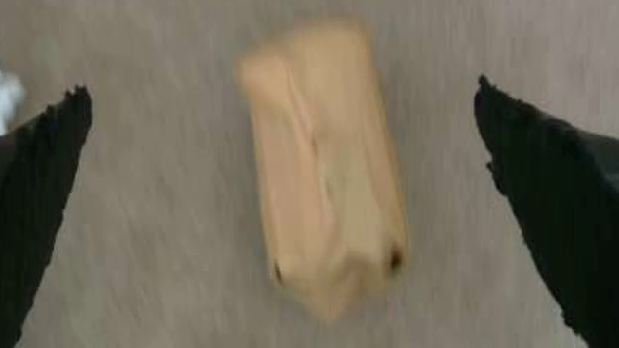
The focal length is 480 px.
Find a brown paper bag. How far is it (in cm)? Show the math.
Position in the image: (325, 155)
Edge pixels: (259, 182), (396, 157)
Size in pixels = √((396 - 259)² + (182 - 157)²) = 139 px
Real size ≈ 8.8 cm
Distance = focal length × real size / size in pixels = 480 × 8.8 / 139 = 30.4 cm
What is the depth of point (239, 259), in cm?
36.0
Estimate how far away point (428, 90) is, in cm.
38.9
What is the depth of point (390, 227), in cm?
29.0
